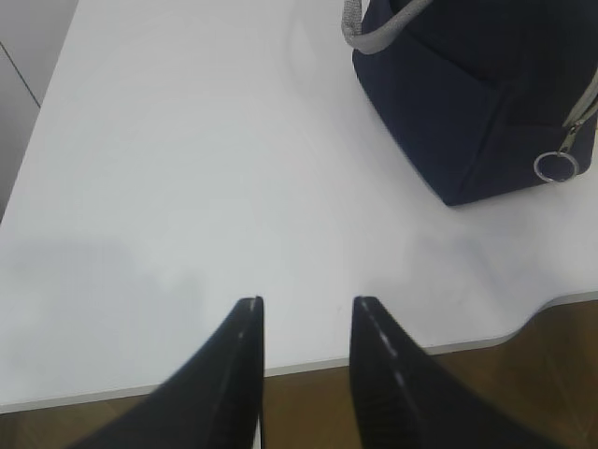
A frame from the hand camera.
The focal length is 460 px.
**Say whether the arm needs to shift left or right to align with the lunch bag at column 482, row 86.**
right

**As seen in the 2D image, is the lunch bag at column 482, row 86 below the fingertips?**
no

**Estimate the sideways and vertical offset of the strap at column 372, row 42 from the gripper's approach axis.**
2.0 inches to the right / 2.7 inches up

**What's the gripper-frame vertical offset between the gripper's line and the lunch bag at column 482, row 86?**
1.6 inches up

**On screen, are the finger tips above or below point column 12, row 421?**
above

